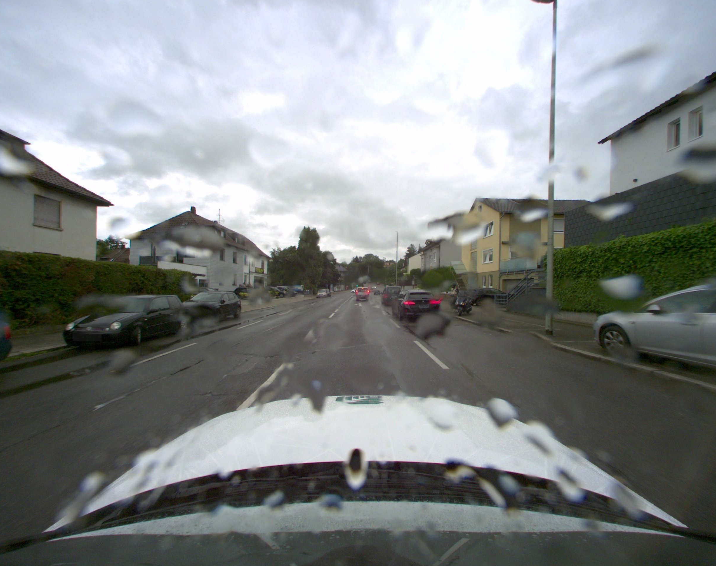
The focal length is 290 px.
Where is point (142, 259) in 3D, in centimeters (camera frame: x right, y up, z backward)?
(-2174, 234, -2857)

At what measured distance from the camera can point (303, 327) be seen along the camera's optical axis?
37.3 ft

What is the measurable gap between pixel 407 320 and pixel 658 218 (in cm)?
882

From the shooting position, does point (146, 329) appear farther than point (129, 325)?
Yes

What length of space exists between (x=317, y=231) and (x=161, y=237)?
131 ft

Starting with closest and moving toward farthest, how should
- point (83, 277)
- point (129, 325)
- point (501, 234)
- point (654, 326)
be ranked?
1. point (654, 326)
2. point (129, 325)
3. point (83, 277)
4. point (501, 234)

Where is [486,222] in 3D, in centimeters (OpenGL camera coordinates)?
(1388, 640, -3115)

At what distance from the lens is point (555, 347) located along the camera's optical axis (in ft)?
23.9

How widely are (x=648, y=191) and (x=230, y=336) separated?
14.3 m

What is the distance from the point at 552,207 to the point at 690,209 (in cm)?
343

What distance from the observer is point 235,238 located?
39501mm

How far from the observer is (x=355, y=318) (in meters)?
14.5

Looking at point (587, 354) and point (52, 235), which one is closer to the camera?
point (587, 354)

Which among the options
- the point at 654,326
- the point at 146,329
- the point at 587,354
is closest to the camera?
the point at 654,326

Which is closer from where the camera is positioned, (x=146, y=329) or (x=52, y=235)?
(x=146, y=329)

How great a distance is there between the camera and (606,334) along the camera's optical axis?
20.1 feet

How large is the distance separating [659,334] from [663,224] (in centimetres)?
603

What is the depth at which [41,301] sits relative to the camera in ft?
29.9

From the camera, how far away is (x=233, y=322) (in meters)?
13.2

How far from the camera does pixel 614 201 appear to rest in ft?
34.5

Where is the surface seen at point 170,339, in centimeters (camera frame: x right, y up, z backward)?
(-597, -177, -898)

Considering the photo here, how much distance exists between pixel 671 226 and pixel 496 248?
21366mm

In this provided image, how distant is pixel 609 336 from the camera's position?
6.07 meters
